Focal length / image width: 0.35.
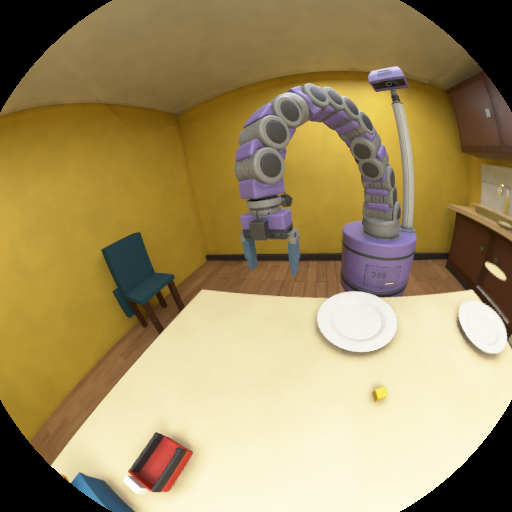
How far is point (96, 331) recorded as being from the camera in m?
1.179

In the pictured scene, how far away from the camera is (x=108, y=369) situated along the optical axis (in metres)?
1.038

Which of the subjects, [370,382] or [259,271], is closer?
[370,382]

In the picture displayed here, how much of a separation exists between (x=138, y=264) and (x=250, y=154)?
5.940ft

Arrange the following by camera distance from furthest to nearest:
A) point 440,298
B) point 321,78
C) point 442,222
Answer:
point 442,222 → point 321,78 → point 440,298

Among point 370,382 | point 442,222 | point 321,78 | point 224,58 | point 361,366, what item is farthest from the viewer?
point 442,222

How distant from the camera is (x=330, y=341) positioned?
39.8 cm

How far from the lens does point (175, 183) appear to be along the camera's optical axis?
233.3cm

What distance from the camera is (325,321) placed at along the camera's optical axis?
0.471 metres

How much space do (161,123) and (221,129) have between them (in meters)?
0.949

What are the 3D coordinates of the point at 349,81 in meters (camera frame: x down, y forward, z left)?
(-2.226, 1.228, -1.193)

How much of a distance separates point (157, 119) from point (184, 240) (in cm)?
197.5

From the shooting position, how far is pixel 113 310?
142.7 centimetres

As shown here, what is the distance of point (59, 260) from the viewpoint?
879 mm

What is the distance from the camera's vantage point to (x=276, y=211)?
12.83 inches

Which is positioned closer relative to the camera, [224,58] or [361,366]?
[361,366]

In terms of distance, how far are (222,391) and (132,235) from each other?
174.8cm

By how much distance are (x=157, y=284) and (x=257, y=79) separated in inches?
110.56

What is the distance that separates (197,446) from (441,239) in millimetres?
3321

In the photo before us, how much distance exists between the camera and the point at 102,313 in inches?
50.81

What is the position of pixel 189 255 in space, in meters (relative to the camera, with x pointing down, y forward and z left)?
(-0.008, 2.702, 1.066)

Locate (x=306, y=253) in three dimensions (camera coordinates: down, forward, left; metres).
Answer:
(-0.036, 2.501, -0.733)

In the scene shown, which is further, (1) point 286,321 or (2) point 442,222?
(2) point 442,222
